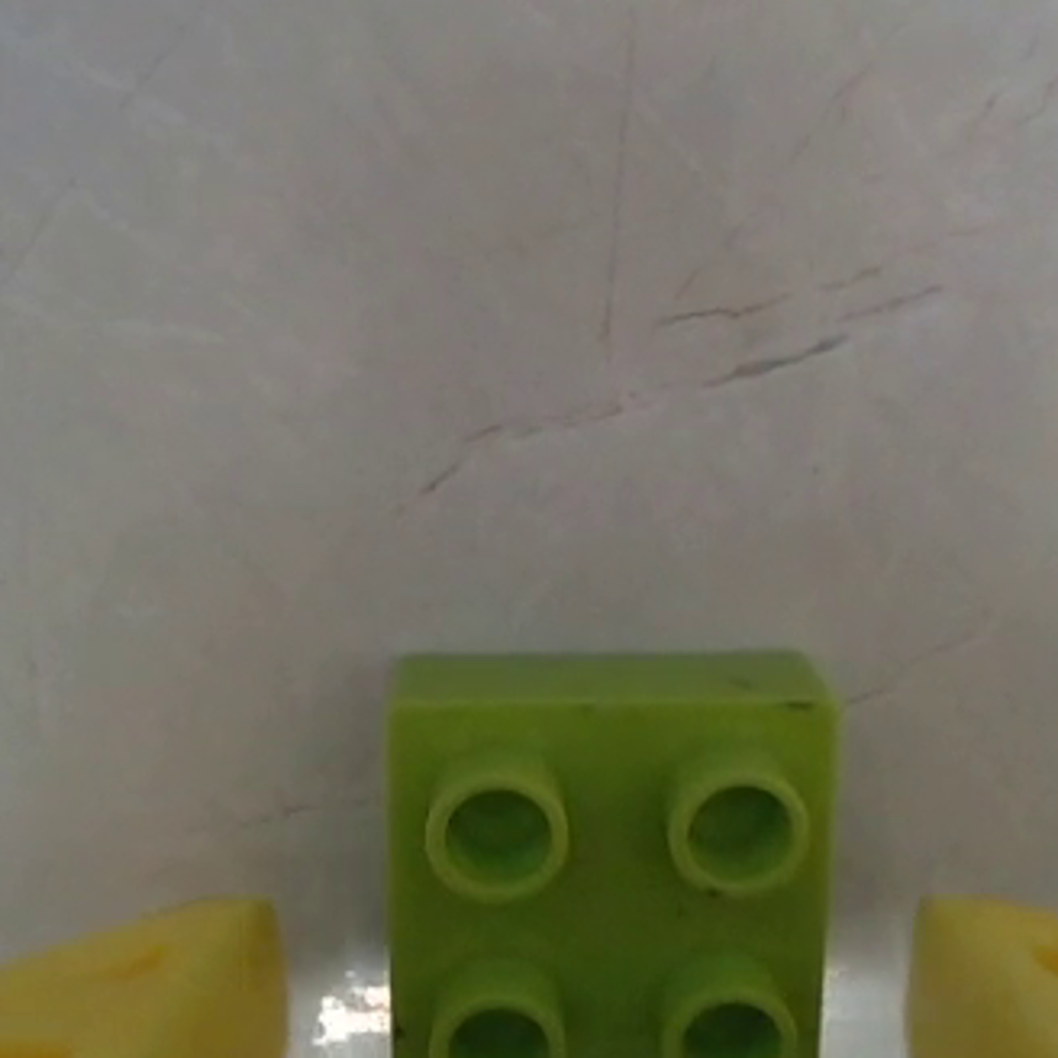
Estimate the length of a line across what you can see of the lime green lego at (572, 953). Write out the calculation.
Real size ≈ 3.1 cm
Opposite edges: (391, 953), (824, 953)
Apparent size = 824 - 391 = 433 px
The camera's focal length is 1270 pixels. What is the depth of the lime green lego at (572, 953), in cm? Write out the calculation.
Depth = focal length * real size / apparent size = 1270 * 3.1 / 433 = 9.1 cm
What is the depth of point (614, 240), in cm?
9.0
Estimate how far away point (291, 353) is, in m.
0.090
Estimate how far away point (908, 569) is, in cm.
9.6
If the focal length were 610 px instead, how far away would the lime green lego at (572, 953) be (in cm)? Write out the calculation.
Depth = focal length * real size / apparent size = 610 * 3.1 / 433 = 4.4 cm
